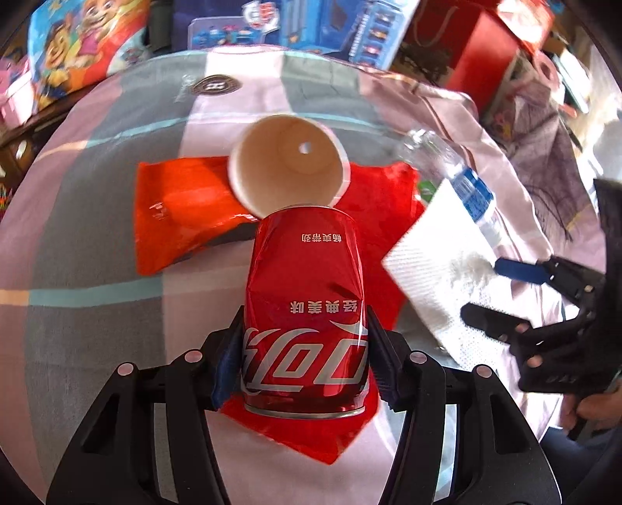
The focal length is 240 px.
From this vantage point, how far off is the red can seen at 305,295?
~0.093 metres

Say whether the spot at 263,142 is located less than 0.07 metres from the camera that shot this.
No

